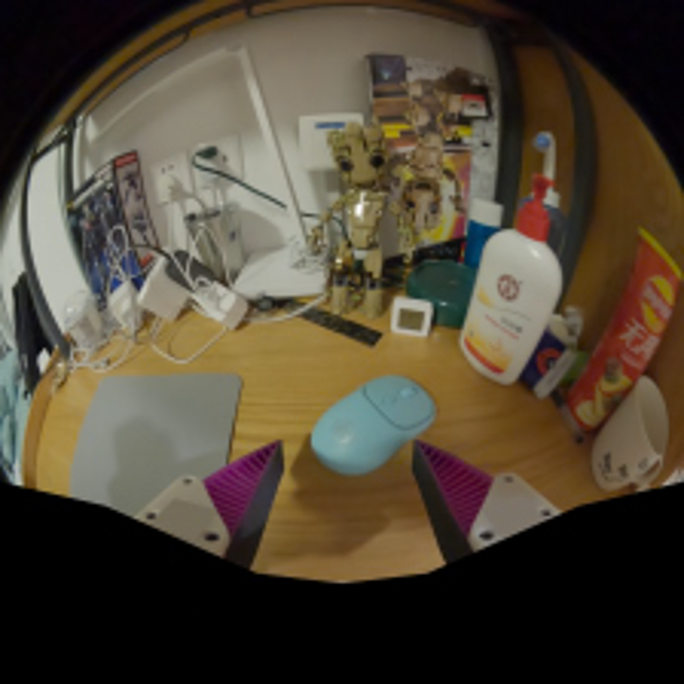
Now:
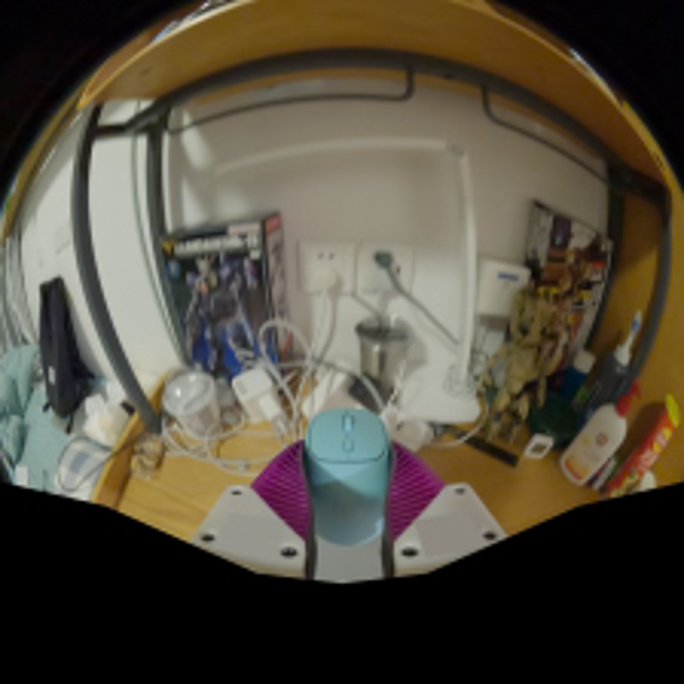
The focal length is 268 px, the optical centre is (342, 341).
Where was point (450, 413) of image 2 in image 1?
[288, 286]
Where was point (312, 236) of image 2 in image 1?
[157, 158]
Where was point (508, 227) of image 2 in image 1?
[337, 89]
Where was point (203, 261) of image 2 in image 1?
[85, 205]
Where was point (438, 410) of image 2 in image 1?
[272, 284]
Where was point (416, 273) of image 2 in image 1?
[245, 156]
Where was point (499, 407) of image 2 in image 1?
[338, 267]
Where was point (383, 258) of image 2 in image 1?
[207, 152]
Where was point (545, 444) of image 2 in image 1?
[419, 312]
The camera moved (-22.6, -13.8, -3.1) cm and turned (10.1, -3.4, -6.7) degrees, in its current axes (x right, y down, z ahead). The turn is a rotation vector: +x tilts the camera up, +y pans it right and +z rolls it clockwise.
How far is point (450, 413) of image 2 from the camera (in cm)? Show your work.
In image 1: (288, 286)
Lens distortion: too large to triangulate
Depth ≈ 40.6 cm
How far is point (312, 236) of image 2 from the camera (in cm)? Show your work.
In image 1: (157, 158)
Lens distortion: too large to triangulate
Depth ≈ 39.8 cm
